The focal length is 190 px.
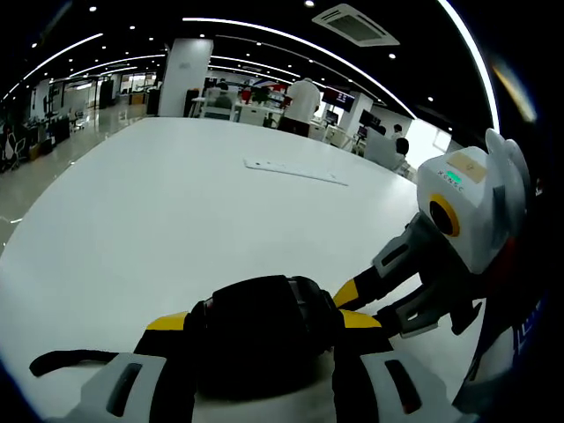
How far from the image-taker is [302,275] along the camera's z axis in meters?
0.195

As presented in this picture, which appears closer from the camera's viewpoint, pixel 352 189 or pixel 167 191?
pixel 167 191

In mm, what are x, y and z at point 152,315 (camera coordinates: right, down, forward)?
(-98, 75, 115)

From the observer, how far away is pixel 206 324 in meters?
0.074

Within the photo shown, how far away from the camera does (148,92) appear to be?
3375 millimetres

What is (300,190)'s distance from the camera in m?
0.353

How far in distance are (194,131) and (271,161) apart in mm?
303

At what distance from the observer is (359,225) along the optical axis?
0.318 metres

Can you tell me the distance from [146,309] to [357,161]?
94.7cm

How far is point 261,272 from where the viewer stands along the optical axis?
7.26 inches

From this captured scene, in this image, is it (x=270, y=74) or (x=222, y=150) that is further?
(x=270, y=74)

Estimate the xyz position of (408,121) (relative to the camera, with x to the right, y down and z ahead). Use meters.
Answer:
(4.661, -3.510, 4.426)

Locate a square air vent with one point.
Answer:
(357,23)

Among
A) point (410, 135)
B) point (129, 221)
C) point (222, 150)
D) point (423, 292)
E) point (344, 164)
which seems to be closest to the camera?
point (423, 292)

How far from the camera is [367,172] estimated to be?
2.300 feet

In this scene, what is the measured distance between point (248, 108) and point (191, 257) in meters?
3.434

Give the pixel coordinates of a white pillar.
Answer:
(187,66)

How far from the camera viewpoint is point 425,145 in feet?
13.276

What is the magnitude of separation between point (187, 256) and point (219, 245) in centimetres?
3.9
